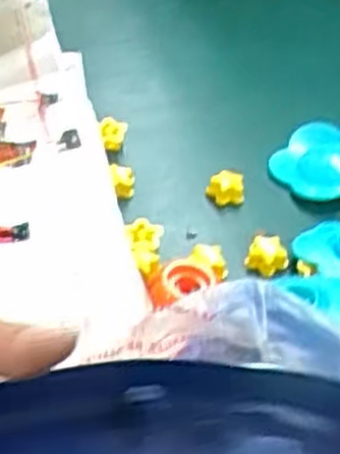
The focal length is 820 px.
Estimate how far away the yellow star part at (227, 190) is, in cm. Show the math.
Edges: (205, 188), (244, 188)
Actual span ≈ 2.7 cm
Apparent span = 244 - 205 = 39 px
Distance = focal length * actual span / apparent span = 820 * 2.7 / 39 = 56.8 cm
